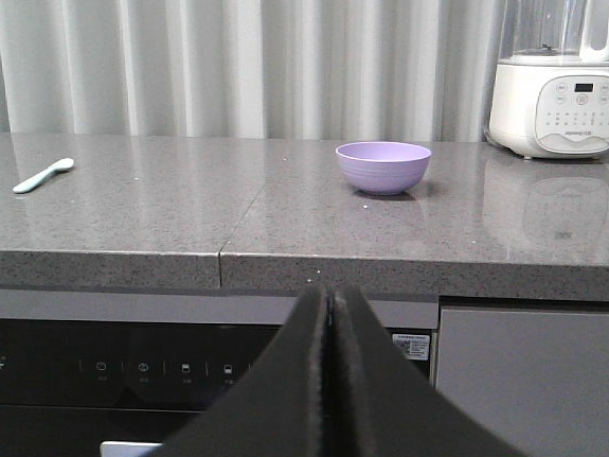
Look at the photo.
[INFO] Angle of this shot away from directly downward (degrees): 69
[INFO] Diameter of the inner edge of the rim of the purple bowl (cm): 13
